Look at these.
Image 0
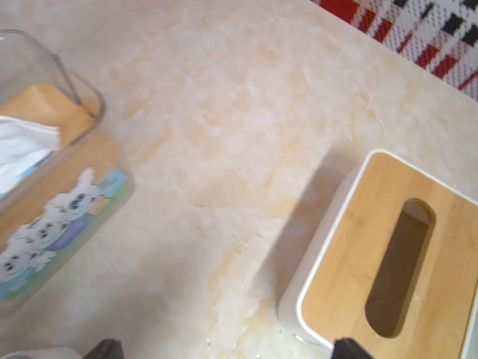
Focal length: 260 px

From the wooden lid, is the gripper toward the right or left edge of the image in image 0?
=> left
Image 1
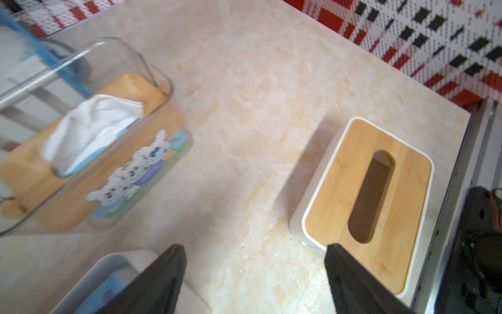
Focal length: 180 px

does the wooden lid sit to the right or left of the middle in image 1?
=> right
